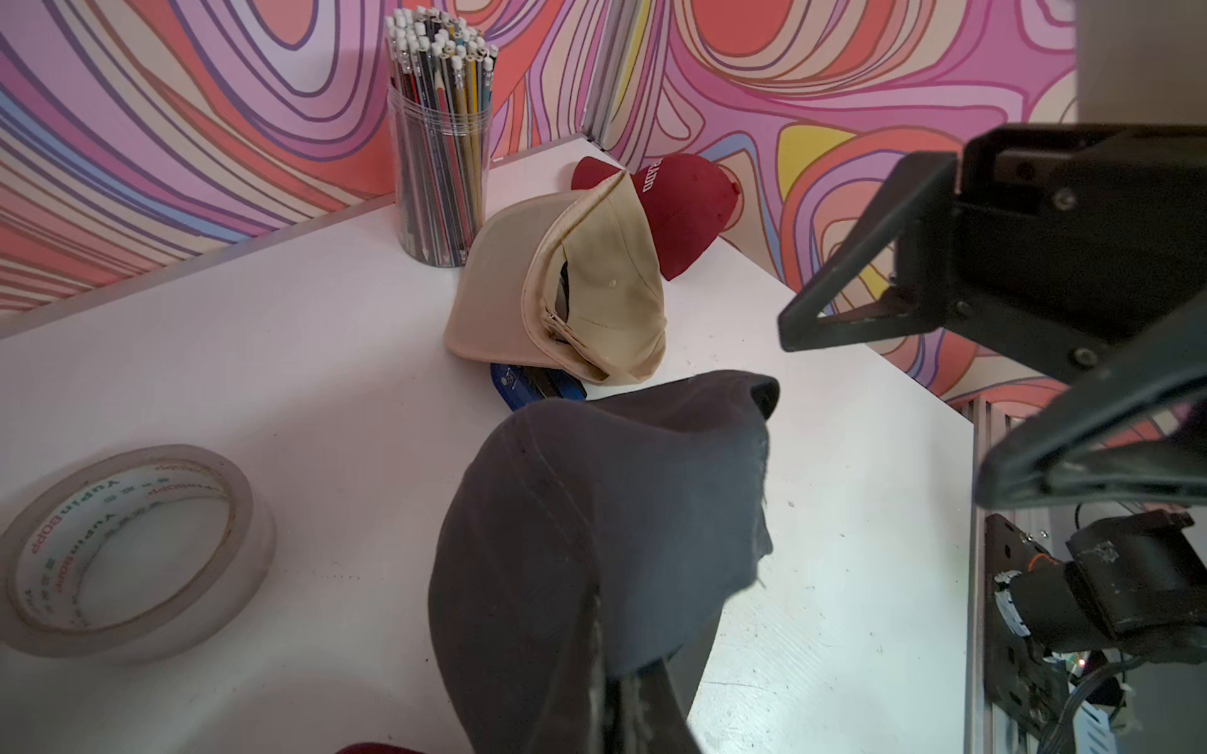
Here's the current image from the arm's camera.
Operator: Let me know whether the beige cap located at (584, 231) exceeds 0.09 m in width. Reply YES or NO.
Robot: YES
